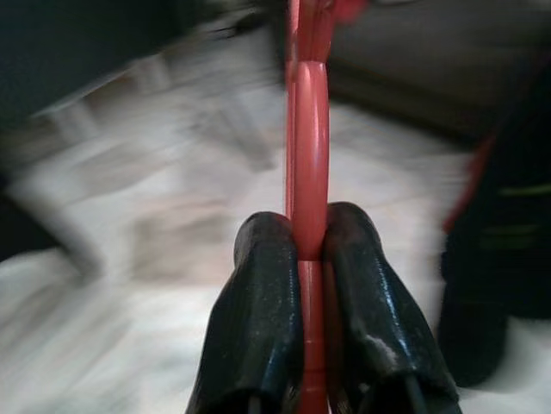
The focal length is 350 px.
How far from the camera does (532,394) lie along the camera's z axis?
2.586 ft

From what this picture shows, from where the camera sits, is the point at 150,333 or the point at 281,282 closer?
the point at 281,282

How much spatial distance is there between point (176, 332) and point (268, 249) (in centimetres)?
87.1

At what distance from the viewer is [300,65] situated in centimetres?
9.2

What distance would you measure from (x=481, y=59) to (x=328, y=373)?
114.5 centimetres

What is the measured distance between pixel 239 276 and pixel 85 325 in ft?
3.239

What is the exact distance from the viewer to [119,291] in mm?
925

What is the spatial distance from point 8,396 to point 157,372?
347mm

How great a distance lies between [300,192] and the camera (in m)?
0.083

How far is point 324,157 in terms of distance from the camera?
0.282ft

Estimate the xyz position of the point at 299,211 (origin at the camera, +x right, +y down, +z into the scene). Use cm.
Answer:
(0.5, 0.1, 8.3)

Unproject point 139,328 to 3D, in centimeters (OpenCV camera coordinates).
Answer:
(-34.5, 30.4, 86.5)

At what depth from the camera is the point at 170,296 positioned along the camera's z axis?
0.907m

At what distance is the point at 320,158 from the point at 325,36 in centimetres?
3.4

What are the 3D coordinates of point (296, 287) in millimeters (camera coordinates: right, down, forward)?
(4, 16, 67)

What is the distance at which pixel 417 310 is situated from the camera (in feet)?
0.202

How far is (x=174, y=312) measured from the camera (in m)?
0.881

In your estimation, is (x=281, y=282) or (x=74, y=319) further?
(x=74, y=319)

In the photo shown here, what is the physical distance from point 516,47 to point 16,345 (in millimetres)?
1493

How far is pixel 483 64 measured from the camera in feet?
3.175

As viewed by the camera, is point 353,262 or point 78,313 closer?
point 353,262
